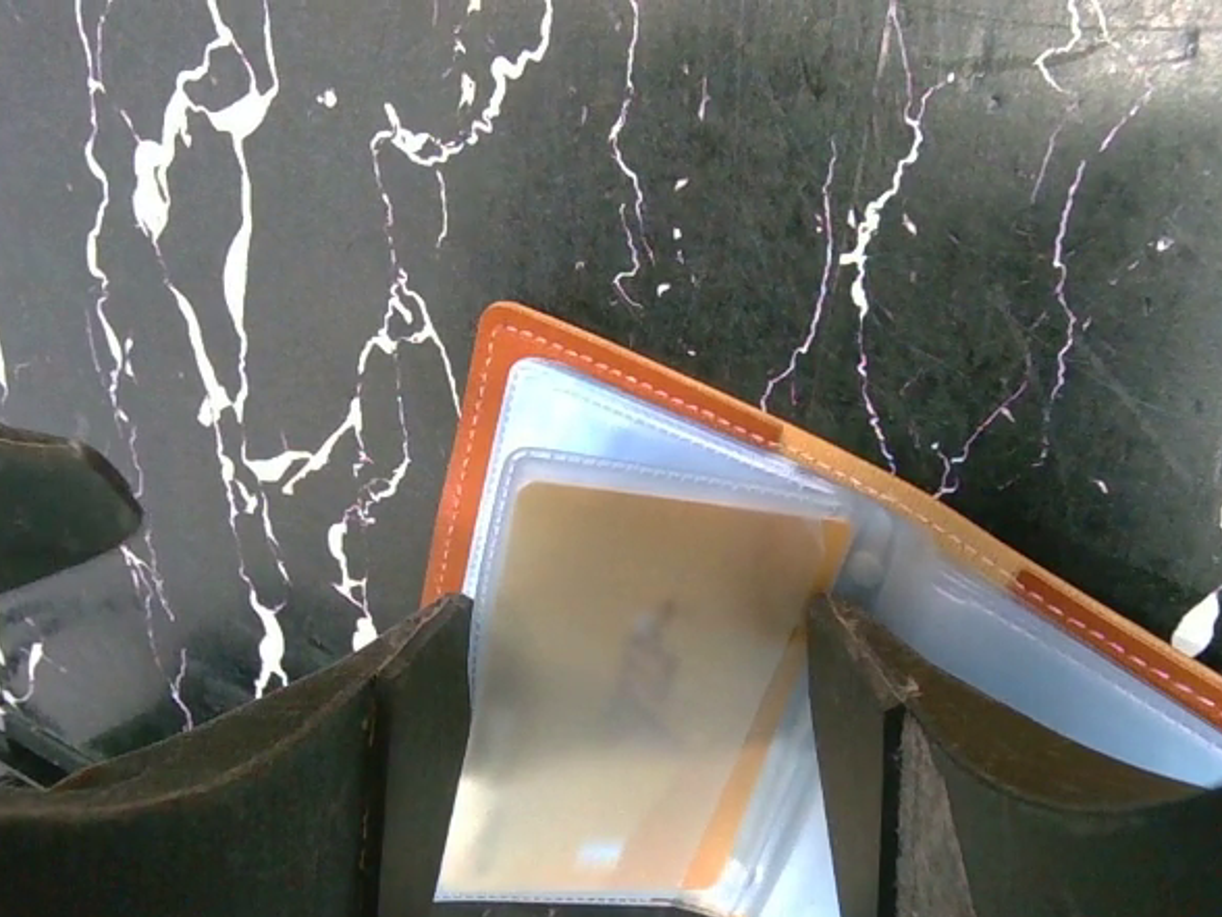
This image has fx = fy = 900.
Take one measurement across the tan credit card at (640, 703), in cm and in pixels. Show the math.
Real span ≈ 5.3 cm
Edge pixels: (476, 683), (779, 721)
Span in pixels = √((779 − 476)² + (721 − 683)²) = 305 px
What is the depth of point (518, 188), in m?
0.155
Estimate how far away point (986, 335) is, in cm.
13.0
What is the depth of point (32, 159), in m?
0.208
